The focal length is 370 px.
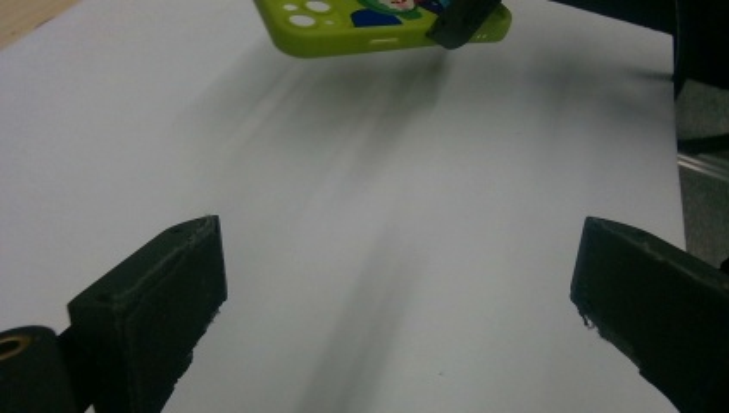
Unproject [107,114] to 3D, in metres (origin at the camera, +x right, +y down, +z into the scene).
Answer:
(-0.174, -0.063, 0.251)

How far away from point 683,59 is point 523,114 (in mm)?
188

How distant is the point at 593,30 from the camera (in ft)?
1.204

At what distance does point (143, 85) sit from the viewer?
26.9 centimetres

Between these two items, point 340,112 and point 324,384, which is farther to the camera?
point 340,112

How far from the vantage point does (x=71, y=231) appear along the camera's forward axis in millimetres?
205

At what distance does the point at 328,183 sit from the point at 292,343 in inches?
3.91

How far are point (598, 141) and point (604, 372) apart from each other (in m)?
0.172

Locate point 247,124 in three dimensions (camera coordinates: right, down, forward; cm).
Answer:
(-8.1, -5.7, 25.8)

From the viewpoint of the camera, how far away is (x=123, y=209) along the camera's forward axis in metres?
0.215

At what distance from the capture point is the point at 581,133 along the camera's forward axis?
0.287 meters

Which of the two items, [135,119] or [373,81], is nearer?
[135,119]

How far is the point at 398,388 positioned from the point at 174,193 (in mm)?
168

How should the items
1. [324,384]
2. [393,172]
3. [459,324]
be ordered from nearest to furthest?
[324,384] → [459,324] → [393,172]

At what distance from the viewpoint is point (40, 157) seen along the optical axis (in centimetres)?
22.8

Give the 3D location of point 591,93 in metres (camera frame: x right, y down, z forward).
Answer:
(0.192, -0.096, 0.314)

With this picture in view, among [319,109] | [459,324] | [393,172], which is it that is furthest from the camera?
[319,109]

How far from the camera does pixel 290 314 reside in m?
0.193

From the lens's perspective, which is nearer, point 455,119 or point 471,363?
point 471,363

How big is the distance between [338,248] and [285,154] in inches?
3.05

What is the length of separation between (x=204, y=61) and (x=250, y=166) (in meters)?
0.112

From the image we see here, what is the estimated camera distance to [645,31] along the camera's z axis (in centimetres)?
37.5

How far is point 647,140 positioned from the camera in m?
0.291
